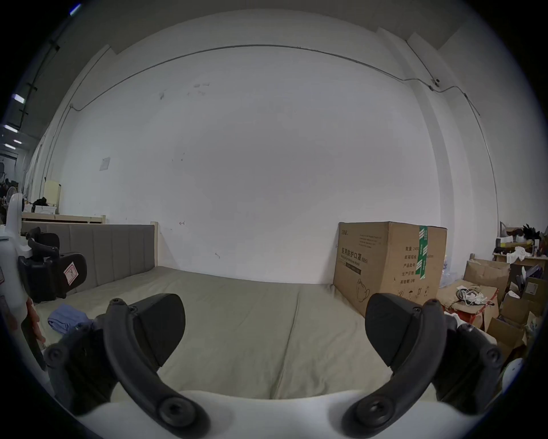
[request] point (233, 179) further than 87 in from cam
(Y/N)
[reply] N
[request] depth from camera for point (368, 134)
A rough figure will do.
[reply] 1.22 m
